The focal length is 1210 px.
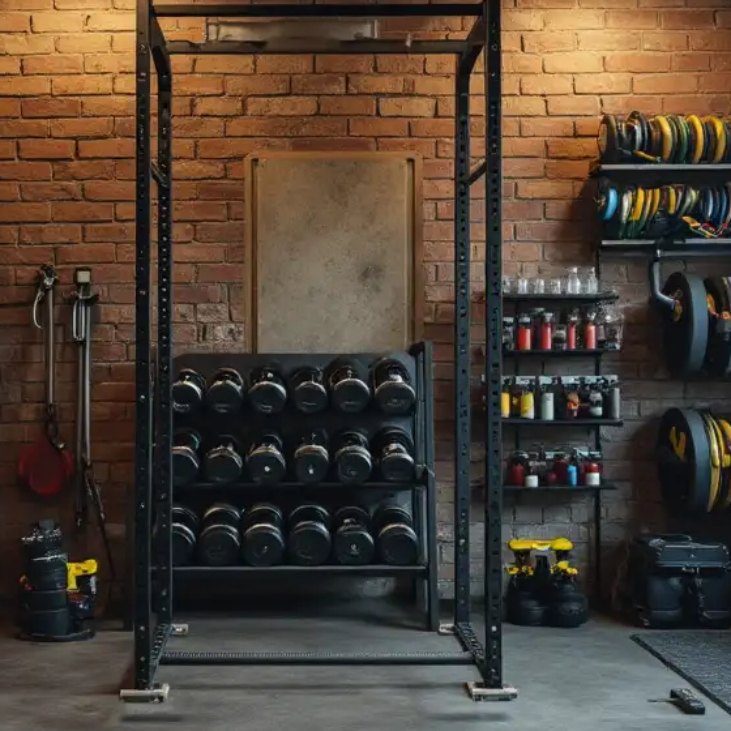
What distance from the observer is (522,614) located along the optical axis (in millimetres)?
6141

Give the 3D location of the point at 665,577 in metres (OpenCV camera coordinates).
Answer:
(1.47, 1.04, 6.03)

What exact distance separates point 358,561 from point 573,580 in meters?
1.54

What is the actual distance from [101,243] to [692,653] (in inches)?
141

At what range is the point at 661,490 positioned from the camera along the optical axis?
6548 mm

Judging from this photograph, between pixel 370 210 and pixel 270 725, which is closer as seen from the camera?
pixel 270 725

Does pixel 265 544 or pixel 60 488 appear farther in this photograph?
pixel 60 488

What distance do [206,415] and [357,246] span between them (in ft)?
4.45

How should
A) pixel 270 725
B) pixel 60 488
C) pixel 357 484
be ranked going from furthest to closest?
1. pixel 60 488
2. pixel 357 484
3. pixel 270 725

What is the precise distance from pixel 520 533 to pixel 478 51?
2621 millimetres

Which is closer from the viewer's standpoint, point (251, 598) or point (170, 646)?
point (170, 646)

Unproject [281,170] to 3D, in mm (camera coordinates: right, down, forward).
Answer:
(-450, -1036, 6411)

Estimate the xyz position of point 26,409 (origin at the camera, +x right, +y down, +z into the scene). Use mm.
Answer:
(-1802, 233, 6333)

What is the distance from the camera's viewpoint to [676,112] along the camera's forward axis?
6572 millimetres

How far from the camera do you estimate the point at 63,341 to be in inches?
250

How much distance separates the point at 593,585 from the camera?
657 cm

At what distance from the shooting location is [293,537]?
17.0 ft

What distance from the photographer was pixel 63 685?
16.1 ft

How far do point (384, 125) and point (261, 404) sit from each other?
72.8 inches

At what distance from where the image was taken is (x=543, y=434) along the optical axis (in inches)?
257

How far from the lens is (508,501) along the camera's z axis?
6511 millimetres

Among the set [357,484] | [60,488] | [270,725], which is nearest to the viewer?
[270,725]

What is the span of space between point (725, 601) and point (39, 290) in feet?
12.5
